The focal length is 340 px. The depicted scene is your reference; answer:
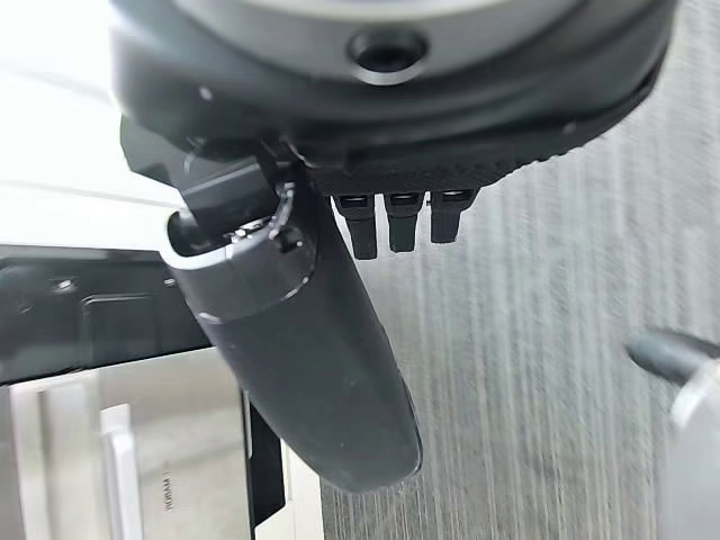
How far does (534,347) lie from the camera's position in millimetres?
579

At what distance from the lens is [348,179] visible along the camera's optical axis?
0.065 meters

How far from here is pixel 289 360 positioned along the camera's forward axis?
0.068 metres

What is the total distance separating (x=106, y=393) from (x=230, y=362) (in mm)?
338

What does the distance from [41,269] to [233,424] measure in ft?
0.849

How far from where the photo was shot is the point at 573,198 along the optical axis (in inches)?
21.22

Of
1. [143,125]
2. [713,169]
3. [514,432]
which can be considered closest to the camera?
[143,125]

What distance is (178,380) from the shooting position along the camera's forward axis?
0.372m

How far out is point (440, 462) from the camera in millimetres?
690

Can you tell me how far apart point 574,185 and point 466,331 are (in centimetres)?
30.4

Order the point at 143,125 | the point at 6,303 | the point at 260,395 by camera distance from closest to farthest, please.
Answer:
the point at 143,125, the point at 260,395, the point at 6,303

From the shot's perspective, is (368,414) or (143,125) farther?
(368,414)

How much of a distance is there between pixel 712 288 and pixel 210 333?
2.062ft

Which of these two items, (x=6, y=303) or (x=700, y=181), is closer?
(x=6, y=303)

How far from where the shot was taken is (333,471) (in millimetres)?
87

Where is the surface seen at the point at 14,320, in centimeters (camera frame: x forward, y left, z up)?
(28.1, 29.0, -3.2)

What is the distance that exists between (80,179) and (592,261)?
2.607ft

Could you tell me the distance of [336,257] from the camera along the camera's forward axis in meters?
0.067

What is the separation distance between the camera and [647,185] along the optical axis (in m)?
0.484

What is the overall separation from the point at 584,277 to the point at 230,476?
58.0 centimetres

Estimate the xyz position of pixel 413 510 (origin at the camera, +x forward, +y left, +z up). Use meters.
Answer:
(0.734, -0.117, -0.494)

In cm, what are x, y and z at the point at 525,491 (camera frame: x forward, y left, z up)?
(59.5, -29.2, -36.7)

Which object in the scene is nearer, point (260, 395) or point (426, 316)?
point (260, 395)
